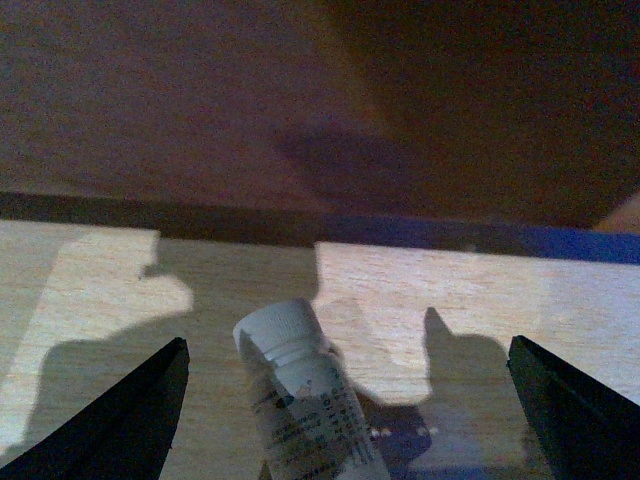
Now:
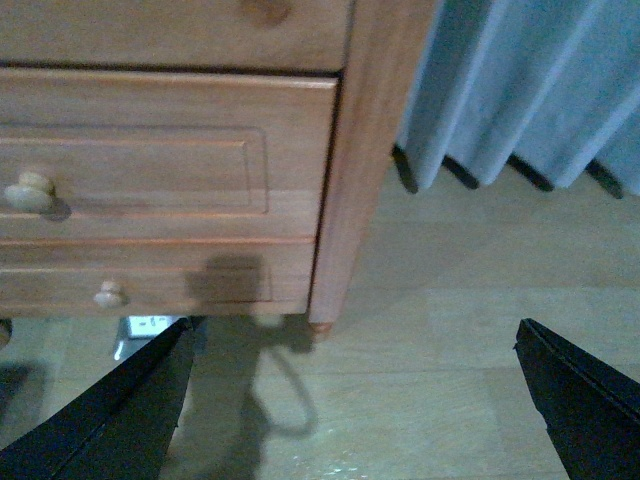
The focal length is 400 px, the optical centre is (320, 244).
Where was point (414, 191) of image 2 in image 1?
out of view
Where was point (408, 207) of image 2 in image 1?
out of view
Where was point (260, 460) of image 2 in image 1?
out of view
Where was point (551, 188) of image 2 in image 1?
out of view
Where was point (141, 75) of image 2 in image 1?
out of view
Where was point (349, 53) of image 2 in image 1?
out of view
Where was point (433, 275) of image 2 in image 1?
out of view
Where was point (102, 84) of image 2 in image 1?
out of view
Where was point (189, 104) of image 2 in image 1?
out of view
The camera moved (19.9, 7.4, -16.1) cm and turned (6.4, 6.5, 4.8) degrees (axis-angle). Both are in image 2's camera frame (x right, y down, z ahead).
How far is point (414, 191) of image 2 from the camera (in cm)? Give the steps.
Same point in image 1: out of view, so can't triangulate
Estimated depth ≈ 73.1 cm
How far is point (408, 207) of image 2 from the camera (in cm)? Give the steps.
Same point in image 1: out of view, so can't triangulate
Estimated depth ≈ 70.9 cm
